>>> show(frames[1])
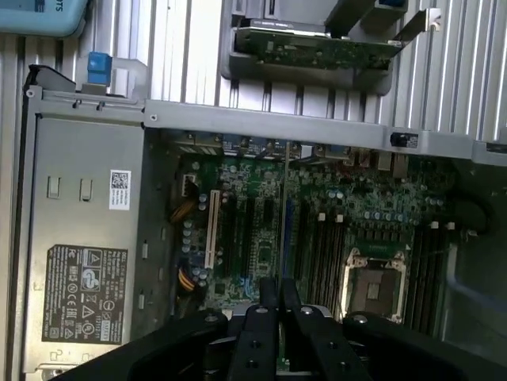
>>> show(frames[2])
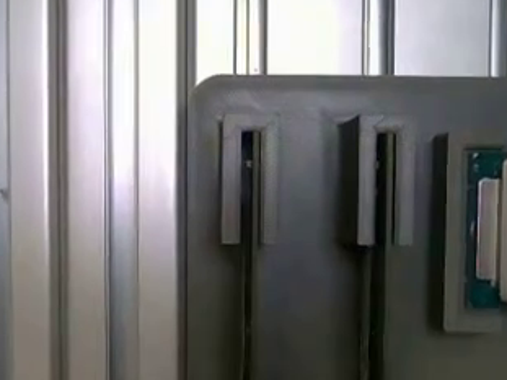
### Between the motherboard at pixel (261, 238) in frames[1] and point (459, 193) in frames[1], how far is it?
0.241 m

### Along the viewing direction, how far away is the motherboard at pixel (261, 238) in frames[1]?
0.358 m

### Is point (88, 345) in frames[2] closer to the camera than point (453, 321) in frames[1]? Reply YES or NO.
YES

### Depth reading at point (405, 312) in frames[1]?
0.376 m

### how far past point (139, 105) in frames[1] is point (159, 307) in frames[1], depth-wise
0.099 m

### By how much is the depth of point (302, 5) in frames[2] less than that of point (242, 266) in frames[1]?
0.148 m

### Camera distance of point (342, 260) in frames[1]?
0.367 m

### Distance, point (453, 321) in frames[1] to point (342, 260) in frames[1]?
0.152 m

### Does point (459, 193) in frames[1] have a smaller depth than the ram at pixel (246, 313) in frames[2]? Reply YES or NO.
NO

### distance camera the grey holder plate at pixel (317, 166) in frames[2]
0.195 m

